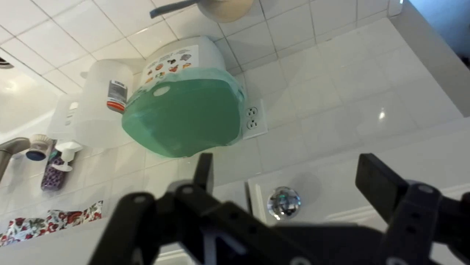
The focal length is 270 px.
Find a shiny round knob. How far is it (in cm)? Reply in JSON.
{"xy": [284, 203], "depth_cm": 25.0}
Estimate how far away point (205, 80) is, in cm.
54.0
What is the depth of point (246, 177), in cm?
61.8
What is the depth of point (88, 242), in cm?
31.7
